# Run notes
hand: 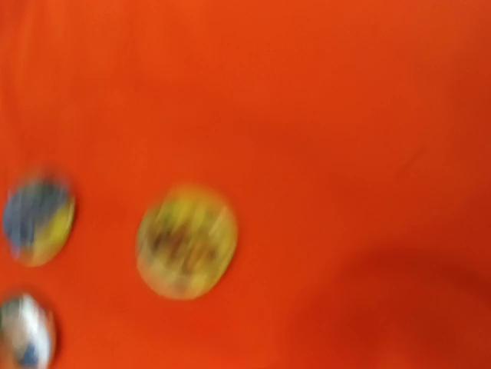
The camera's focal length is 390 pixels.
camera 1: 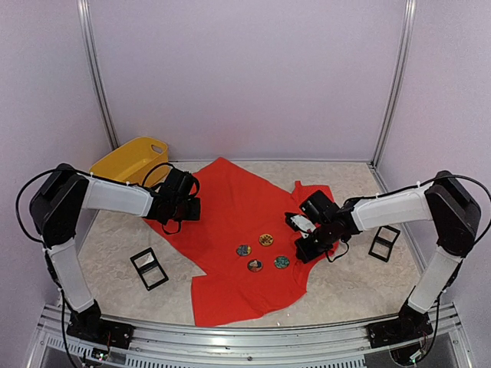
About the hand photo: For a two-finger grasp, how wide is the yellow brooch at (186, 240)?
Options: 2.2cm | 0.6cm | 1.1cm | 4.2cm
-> 4.2cm
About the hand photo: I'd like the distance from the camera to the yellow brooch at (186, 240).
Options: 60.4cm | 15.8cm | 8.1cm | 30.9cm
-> 15.8cm
